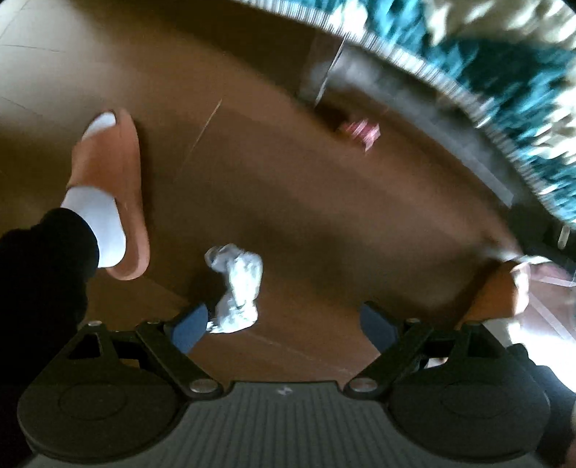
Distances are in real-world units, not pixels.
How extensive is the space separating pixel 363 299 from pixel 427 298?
123 mm

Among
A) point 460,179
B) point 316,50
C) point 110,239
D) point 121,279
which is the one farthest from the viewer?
point 460,179

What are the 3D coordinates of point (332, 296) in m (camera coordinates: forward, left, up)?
(0.389, -0.065, -0.091)

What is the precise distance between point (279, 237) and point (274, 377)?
0.727ft

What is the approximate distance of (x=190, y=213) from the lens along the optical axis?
0.361 metres

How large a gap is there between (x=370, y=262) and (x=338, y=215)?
0.279 ft

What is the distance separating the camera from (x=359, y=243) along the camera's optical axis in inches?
15.30

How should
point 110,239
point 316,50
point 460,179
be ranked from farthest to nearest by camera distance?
point 460,179, point 110,239, point 316,50

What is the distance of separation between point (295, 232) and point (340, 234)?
6.6 centimetres

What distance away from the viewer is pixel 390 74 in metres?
0.261

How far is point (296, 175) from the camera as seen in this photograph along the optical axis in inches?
14.74

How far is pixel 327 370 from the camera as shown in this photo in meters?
0.394

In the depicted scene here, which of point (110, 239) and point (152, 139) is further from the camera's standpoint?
point (152, 139)

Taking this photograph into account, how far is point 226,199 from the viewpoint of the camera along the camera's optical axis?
0.366m

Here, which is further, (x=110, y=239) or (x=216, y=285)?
(x=216, y=285)

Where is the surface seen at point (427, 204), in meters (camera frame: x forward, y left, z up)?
(0.400, -0.226, 0.049)

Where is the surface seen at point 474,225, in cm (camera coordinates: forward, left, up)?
(41.6, -34.1, 1.9)

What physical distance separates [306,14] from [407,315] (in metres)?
0.429

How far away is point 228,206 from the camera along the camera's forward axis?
0.367 metres

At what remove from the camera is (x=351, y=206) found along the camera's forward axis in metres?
0.385

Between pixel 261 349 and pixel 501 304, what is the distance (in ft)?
1.397

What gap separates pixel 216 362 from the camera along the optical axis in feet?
1.233
